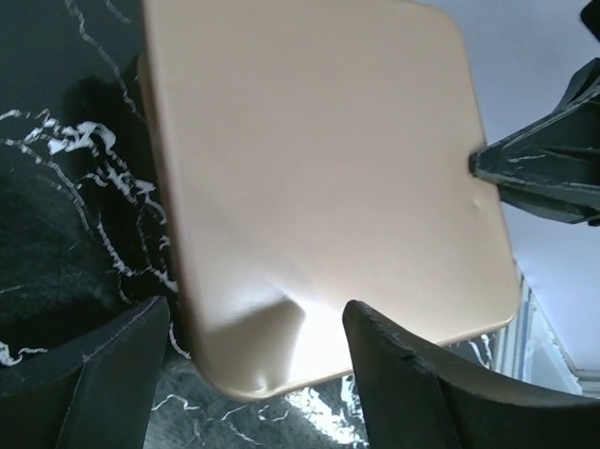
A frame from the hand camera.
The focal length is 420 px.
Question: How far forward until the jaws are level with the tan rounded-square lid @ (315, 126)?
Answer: Around 3 inches to go.

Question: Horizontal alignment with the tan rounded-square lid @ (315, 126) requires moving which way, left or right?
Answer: Right, judging by the image.

